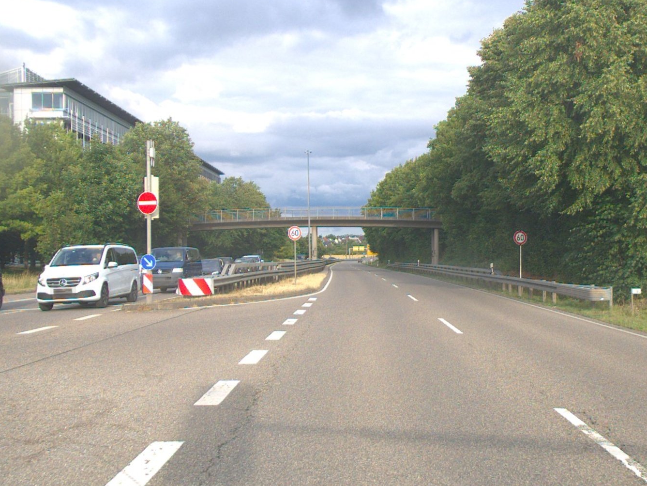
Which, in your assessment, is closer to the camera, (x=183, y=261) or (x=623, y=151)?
(x=623, y=151)

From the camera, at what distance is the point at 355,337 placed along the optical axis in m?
14.4

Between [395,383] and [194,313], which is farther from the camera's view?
[194,313]

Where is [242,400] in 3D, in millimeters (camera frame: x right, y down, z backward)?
(-846, 1582, -8307)

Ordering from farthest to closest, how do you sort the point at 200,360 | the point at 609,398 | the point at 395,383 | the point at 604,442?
the point at 200,360
the point at 395,383
the point at 609,398
the point at 604,442

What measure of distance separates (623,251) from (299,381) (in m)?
21.1

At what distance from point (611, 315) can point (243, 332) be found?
33.0ft

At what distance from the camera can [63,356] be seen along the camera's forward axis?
11844 millimetres

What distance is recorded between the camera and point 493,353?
1211 centimetres

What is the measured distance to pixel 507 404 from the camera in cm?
795

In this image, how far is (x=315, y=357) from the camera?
11.7 m

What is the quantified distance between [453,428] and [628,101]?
2109cm

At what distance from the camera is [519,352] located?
12434mm

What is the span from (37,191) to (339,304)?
143 feet

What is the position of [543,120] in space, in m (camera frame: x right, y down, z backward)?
(7.56, -4.02, -26.46)

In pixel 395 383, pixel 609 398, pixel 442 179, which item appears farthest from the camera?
pixel 442 179

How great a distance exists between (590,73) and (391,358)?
19.7 meters

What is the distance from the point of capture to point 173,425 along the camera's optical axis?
7.08 m

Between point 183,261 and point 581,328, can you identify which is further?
point 183,261

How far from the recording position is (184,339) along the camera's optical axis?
1402cm

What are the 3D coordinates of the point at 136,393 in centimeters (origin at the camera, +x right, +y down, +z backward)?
(-206, 158, -878)

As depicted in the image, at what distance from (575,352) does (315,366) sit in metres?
4.42

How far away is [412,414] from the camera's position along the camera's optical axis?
297 inches
